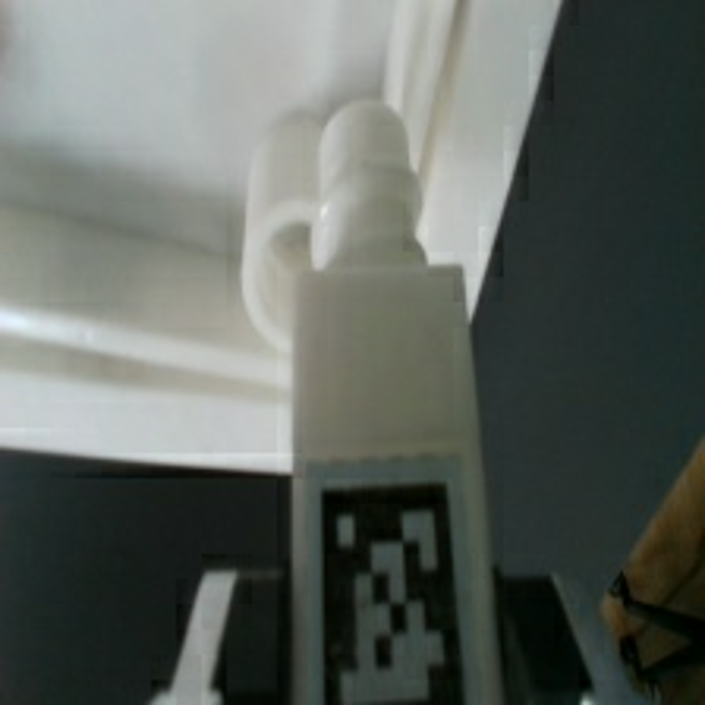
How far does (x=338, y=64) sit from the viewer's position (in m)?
0.145

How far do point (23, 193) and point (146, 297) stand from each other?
0.039 metres

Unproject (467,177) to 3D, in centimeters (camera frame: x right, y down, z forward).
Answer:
(3.0, -2.6, 13.8)

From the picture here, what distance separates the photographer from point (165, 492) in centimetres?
21.8

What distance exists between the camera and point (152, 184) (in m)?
0.157

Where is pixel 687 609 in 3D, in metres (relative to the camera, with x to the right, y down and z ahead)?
(1.316, 0.588, 1.983)

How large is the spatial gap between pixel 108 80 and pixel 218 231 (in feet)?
0.132

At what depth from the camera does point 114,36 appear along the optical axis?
0.137 metres

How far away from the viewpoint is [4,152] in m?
0.147

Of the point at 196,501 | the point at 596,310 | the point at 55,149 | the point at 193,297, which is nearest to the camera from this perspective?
the point at 55,149

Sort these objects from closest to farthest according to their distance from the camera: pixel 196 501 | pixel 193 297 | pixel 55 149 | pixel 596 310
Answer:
pixel 55 149, pixel 193 297, pixel 596 310, pixel 196 501

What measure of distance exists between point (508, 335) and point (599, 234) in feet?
0.125

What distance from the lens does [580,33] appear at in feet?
0.487

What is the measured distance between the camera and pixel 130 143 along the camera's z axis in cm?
15.1

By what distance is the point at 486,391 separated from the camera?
0.208 metres

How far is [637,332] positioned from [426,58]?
11.9cm

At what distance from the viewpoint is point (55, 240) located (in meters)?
0.161

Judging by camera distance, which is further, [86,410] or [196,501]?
[196,501]

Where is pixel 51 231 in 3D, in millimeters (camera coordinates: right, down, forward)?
(-98, -21, 160)

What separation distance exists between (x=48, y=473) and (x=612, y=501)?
25.8cm

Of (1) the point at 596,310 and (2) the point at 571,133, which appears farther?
(1) the point at 596,310

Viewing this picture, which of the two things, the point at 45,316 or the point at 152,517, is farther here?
the point at 152,517

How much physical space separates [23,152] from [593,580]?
28.5cm
